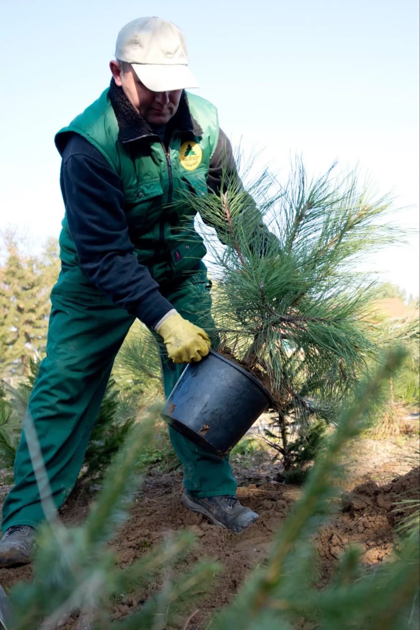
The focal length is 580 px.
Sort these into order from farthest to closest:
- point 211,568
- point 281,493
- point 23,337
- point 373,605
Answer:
point 23,337
point 281,493
point 211,568
point 373,605

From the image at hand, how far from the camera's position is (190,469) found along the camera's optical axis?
2402 millimetres

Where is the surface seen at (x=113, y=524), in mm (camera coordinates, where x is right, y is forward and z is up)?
(-108, 647, -236)

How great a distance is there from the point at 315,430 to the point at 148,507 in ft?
2.76

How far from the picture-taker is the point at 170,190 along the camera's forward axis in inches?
88.3

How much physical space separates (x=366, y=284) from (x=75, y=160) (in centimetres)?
115

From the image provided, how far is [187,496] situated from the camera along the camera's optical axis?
2.43m

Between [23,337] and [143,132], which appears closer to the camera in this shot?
[143,132]

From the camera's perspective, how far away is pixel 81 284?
2.29 metres

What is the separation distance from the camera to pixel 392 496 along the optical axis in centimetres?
197

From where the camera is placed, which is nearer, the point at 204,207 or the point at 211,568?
the point at 211,568

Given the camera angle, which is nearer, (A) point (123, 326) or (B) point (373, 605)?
(B) point (373, 605)

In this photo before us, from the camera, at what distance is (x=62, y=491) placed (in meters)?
2.25

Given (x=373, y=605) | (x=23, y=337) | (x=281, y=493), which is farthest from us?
(x=23, y=337)

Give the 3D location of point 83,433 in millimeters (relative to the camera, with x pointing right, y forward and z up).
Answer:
(-514, 2352, -483)

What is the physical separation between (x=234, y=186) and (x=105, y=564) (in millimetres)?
1796

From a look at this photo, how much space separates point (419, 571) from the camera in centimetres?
53

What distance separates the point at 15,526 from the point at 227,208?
1400 mm

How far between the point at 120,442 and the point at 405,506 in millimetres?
1258

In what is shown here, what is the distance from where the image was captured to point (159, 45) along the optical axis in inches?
81.0

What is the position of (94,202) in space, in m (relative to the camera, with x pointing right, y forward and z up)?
(-0.42, 2.08, 0.40)

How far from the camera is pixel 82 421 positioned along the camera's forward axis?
7.72 ft

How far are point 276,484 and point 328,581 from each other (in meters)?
1.27
